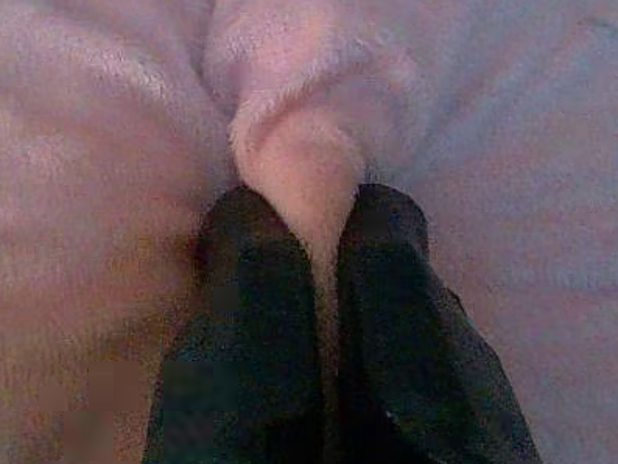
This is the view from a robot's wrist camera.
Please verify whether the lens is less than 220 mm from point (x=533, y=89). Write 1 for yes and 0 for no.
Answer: 1
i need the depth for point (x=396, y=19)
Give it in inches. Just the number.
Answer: 3.9
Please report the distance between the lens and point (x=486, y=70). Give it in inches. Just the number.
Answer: 4.2
